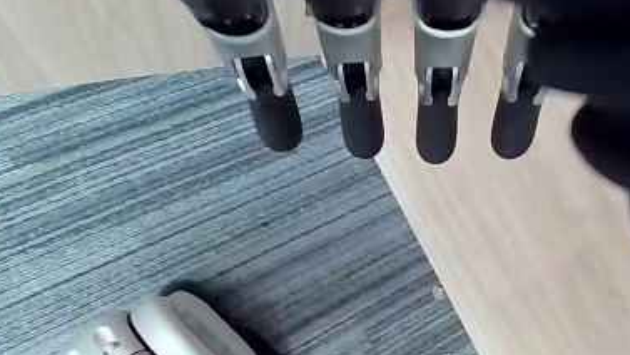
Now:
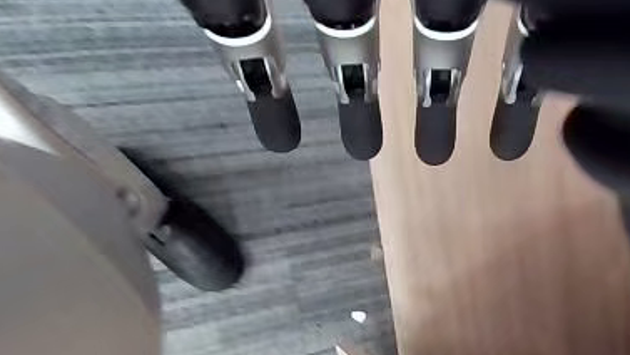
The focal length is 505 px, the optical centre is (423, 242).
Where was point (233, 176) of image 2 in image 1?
[289, 265]
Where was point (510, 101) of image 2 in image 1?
on the gripper
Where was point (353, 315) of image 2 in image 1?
out of view
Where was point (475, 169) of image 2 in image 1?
[505, 181]
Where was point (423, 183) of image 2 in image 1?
[461, 210]
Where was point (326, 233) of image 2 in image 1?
[387, 289]
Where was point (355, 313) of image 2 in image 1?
out of view
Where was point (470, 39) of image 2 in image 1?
on the gripper
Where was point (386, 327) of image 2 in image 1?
out of view
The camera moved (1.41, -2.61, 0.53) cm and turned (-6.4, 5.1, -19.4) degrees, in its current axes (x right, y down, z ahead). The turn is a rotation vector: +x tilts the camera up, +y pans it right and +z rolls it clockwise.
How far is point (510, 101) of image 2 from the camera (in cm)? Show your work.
Match in image 1: it moves with the camera, so can't triangulate
Estimated depth ≈ 12.9 cm
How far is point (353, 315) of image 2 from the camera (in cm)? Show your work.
Match in image 1: out of view, so can't triangulate
Estimated depth ≈ 62.0 cm
